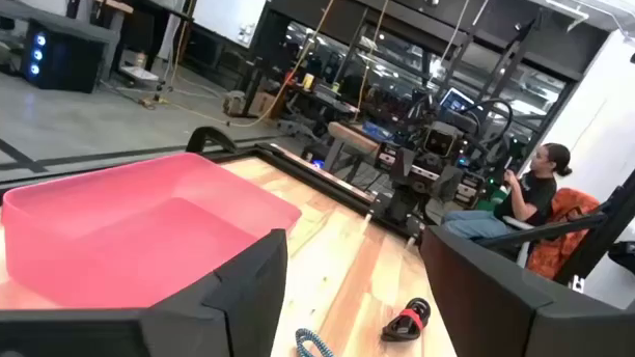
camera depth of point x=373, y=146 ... 79.8 inches
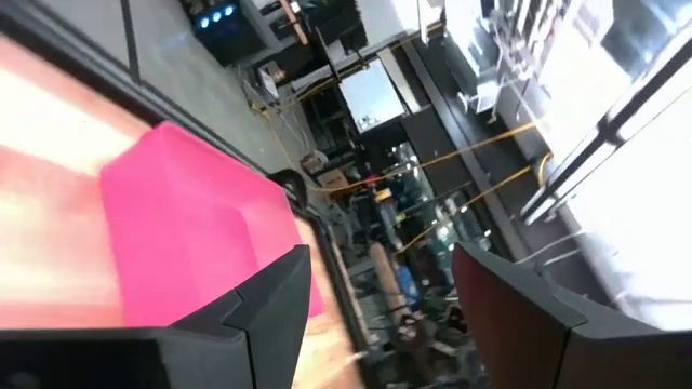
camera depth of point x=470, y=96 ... 191.4 inches
